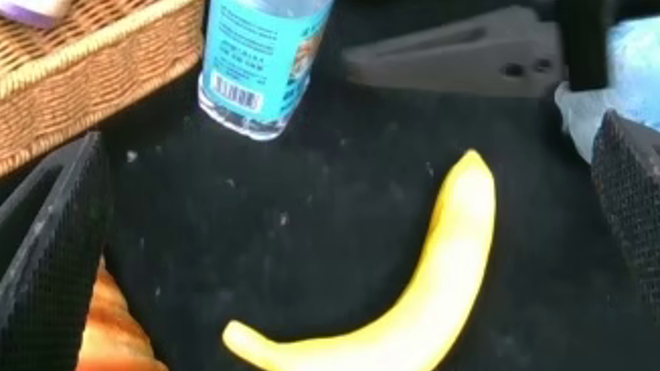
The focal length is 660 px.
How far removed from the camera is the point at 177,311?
326 millimetres

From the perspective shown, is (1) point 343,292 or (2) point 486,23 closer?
(2) point 486,23

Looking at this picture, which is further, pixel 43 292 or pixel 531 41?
pixel 531 41

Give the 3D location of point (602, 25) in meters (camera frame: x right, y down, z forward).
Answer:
(0.094, -0.055, 0.228)

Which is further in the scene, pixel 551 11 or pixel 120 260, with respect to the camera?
pixel 120 260

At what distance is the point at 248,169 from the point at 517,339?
0.175 meters

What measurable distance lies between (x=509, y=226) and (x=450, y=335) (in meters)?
0.099

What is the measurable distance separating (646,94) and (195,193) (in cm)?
25.9

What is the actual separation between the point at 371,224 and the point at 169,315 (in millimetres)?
124

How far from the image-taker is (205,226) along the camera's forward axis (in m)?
0.352

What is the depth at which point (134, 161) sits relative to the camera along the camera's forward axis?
360 mm

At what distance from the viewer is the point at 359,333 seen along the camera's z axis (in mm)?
319

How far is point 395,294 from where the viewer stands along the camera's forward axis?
1.174 feet

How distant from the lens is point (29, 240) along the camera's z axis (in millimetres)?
95

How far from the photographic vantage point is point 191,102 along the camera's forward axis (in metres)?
0.387

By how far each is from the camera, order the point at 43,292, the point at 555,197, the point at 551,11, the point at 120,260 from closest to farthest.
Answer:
the point at 43,292 < the point at 551,11 < the point at 120,260 < the point at 555,197

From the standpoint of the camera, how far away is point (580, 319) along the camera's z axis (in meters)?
0.375

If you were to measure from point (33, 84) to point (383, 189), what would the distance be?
0.653 ft

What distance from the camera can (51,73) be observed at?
1.006 feet

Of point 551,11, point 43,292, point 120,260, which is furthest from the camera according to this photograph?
point 120,260

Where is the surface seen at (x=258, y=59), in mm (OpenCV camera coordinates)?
(-37, -64, 329)

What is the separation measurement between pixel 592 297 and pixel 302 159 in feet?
0.607

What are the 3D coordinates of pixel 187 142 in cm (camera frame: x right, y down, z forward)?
(-8.3, -2.5, 37.4)
